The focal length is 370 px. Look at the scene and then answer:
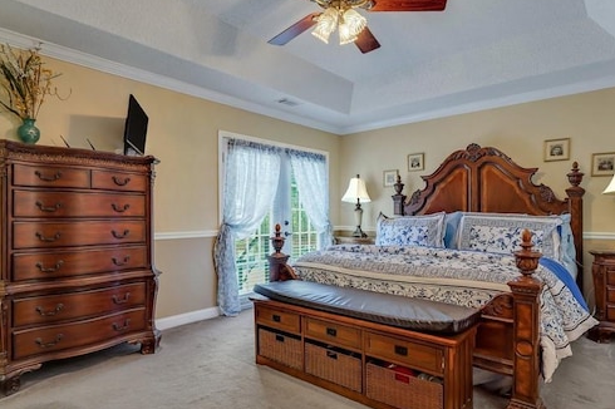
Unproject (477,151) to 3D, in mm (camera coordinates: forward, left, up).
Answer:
(4474, -2083, 645)

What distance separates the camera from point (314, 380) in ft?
8.19

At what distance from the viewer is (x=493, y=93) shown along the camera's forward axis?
165 inches

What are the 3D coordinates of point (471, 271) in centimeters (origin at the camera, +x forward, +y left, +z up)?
(248, -113, -46)

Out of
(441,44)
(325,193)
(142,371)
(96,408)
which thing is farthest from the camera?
(325,193)

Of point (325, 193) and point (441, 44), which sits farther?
point (325, 193)

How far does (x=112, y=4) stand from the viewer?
2924 mm

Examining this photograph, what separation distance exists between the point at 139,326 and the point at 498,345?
2753 millimetres

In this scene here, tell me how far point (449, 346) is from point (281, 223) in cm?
346

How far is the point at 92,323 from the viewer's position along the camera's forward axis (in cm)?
285

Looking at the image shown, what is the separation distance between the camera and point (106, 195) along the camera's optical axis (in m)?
2.97

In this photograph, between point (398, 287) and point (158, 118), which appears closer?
point (398, 287)

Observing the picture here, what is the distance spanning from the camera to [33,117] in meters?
3.08

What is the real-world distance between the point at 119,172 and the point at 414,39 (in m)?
3.02

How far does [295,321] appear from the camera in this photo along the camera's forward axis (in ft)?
8.59

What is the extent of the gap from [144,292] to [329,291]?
1.61 meters

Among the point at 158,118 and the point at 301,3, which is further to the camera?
the point at 158,118

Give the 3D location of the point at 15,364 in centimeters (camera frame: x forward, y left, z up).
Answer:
(250, 195, -107)

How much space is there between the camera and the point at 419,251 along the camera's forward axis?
321 centimetres

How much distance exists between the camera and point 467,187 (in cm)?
452

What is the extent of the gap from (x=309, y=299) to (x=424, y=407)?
98cm

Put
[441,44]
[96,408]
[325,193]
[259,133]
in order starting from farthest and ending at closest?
[325,193]
[259,133]
[441,44]
[96,408]

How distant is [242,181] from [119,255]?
6.01ft
